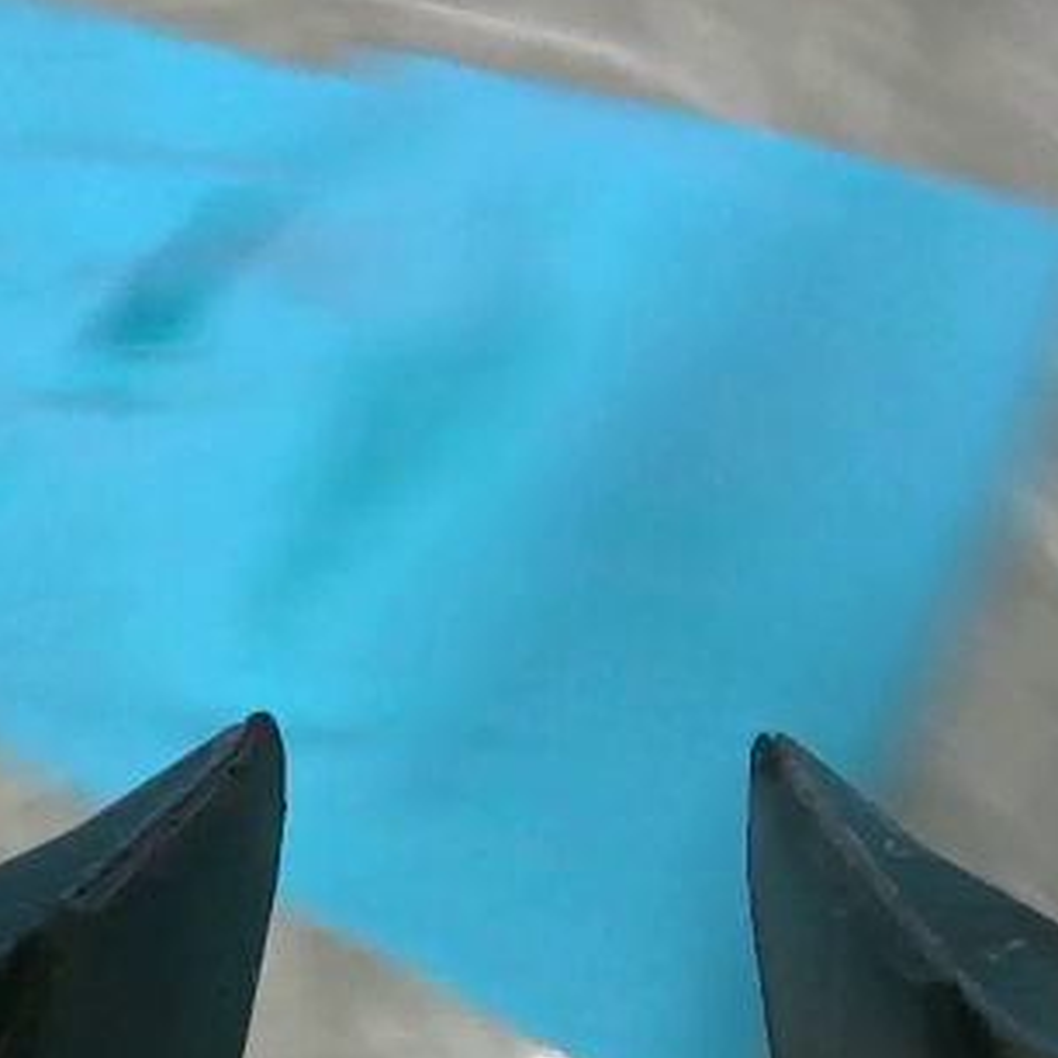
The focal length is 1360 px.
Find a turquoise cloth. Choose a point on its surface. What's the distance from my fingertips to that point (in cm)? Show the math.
Where the fingertips would meet: at (511, 764), depth ~ 14.9 cm
Turquoise cloth: at (98, 378), depth ~ 37.8 cm
Ahead = object depth - fingertip depth = 37.8 - 14.9 = 22.9 cm
Right of the fingertips ~ -12.5 cm
Down from the fingertips ~ -8.1 cm
Distance = sqrt(ahead**2 + right**2 + down**2) = sqrt(22.9**2 + (-12.5)**2 + (-8.1)**2) = 27.3 cm
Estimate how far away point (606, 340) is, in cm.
34.9
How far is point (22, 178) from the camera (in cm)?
40.5
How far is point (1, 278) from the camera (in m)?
0.40
